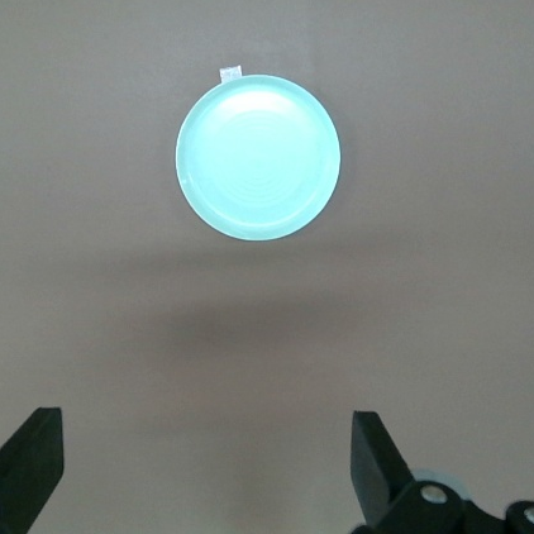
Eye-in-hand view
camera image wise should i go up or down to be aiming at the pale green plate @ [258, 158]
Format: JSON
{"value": "up"}
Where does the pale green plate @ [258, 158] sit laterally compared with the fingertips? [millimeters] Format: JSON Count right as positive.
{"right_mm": 32}
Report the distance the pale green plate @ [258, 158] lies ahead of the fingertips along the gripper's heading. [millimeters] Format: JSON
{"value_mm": 414}
